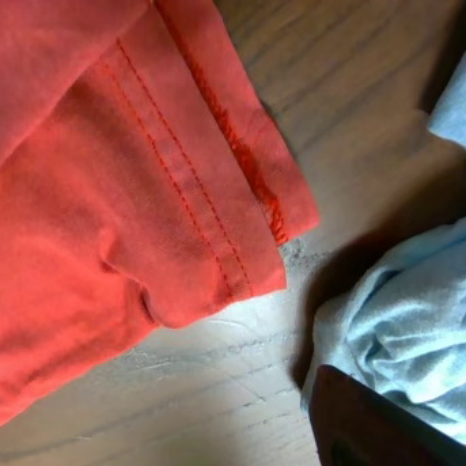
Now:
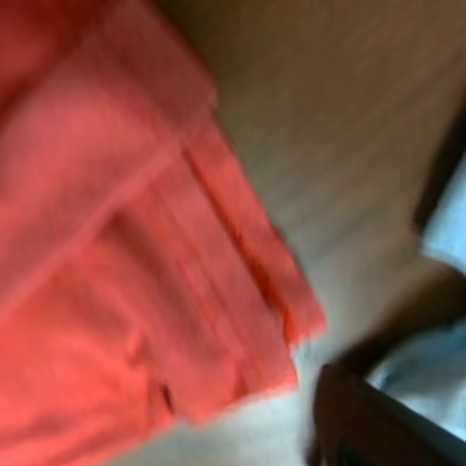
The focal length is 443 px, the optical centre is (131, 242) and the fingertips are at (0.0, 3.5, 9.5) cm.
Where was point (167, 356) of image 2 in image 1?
[144, 256]
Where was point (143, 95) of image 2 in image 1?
out of view
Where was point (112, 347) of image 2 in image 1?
[82, 247]
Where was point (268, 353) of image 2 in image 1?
[254, 251]
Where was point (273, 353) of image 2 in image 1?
[260, 250]
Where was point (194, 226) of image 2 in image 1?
[171, 98]
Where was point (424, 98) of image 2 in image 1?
out of view
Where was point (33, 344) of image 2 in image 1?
out of view
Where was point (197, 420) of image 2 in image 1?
[178, 326]
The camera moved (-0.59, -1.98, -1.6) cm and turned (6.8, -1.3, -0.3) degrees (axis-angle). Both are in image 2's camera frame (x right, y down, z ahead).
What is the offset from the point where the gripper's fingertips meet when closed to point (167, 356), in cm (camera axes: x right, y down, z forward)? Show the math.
Same point in image 1: (144, 256)
Lens distortion: small
Corrected for the turn = (144, 256) rotated by (-6.8, 1.3, 0.3) degrees = (154, 309)
Parallax in y = 309 − 356 = -47 px
Pixels from centre = 309 − 242 = 67 px
Depth = (focal length × move down − pixels from centre × move ahead) ÷ parallax = (443 × (-1.98) − 67 × (-1.6)) ÷ (-47) = (-877.14 − (-107.2)) ÷ (-47) = -769.94 ÷ (-47) = 16.4 cm
Right of the camera = (x − centre x) × depth ÷ focal length = (167 − 131) × 16.4 ÷ 443 = 1.3 cm
Down from the camera = (y − centre y) × depth ÷ focal length = (356 − 242) × 16.4 ÷ 443 = 4.2 cm
From the fingertips = (right, down, depth) − fingertips = (1.3, 4.2, 16.4) − (0.0, 3.5, 9.5) = (1.3, 0.7, 6.9) cm
Is that point where the fingertips would close? no
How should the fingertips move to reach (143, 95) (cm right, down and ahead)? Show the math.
Same point in image 1: out of view, so can't triangulate
Depth by eye ≈ 12.8 cm
Right of the camera = (x − centre x) × depth ÷ focal length = (143 − 131) × 12.8 ÷ 443 = 0.3 cm
Down from the camera = (y − centre y) × depth ÷ focal length = (95 − 242) × 12.8 ÷ 443 = -4.2 cm
From the fingertips = (right, down, depth) − fingertips = (0.3, -4.2, 12.8) − (0.0, 3.5, 9.5) = (0.3, -7.7, 3.3) cm
Is that point where the fingertips would close? no
